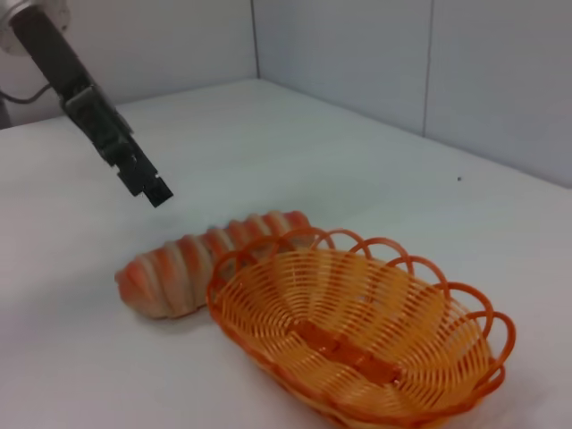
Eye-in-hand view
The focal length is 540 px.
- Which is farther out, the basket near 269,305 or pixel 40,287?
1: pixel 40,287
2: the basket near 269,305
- 1
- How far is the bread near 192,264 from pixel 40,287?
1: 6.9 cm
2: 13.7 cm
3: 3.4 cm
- 2
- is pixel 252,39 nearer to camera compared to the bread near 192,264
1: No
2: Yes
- 1
